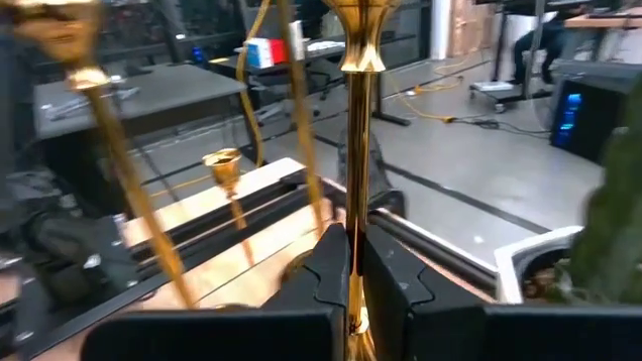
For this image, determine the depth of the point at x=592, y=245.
18.2 cm
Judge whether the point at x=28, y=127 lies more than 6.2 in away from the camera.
Yes
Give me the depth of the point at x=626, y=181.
15.7 cm
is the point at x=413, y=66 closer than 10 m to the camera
Yes
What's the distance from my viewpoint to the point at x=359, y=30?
8.0 cm
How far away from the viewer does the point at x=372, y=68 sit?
8.1 cm
